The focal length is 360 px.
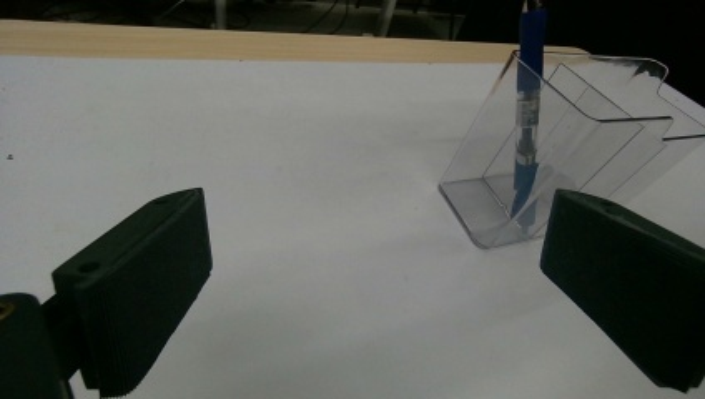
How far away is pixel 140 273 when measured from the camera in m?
0.066

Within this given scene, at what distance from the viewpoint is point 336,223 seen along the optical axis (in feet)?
0.712

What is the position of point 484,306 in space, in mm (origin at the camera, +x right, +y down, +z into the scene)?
(74, 60, 201)

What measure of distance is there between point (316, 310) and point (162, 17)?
1.762 meters

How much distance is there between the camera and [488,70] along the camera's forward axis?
0.412m

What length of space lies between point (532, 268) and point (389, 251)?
94 millimetres

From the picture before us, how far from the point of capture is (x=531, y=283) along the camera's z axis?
0.219 meters

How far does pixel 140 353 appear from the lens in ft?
0.218

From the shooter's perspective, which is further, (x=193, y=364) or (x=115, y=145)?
(x=115, y=145)

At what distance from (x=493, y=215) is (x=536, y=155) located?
0.241 ft

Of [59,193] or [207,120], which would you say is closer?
[59,193]

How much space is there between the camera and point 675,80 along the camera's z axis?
2.538ft

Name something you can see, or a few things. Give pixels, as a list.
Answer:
- clear holder (564, 157)

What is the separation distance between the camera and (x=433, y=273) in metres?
0.208

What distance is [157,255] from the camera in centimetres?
7.1

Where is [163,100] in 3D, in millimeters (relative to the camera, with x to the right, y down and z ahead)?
(-134, -71, 255)

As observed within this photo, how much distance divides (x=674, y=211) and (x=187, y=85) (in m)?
0.412

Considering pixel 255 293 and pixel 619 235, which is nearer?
pixel 619 235
